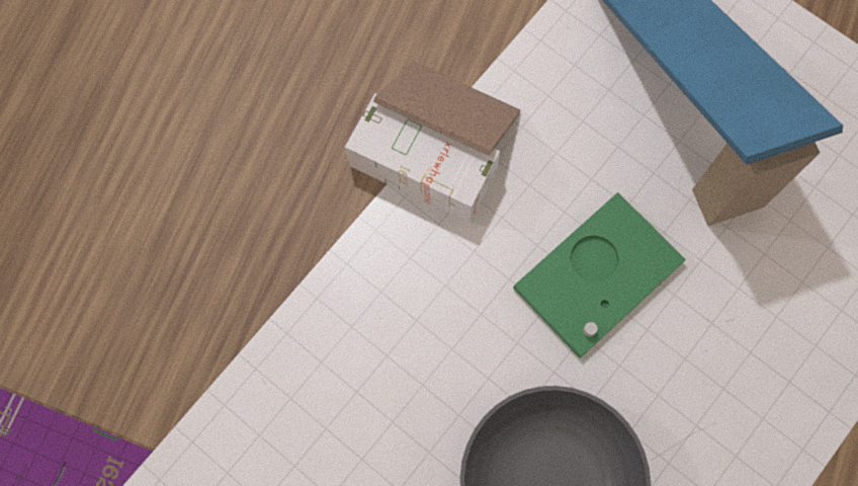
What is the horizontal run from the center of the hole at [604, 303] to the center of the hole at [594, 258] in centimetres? 3 cm
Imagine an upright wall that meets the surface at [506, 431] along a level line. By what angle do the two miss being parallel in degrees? 49°
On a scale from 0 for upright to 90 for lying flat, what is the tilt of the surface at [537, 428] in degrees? 60°
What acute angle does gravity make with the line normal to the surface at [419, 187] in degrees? 89°
